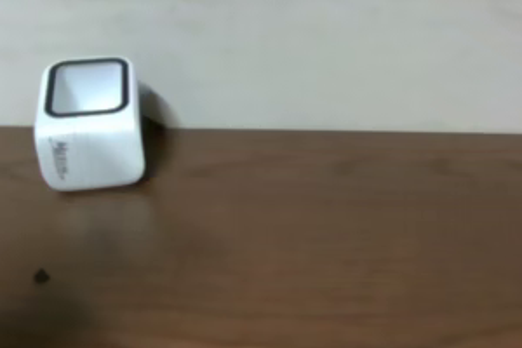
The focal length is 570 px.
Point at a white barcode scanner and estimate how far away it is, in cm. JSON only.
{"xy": [86, 122], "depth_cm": 46.8}
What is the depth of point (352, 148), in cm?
56.4
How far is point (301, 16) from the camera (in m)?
0.54
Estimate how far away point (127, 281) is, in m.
0.39
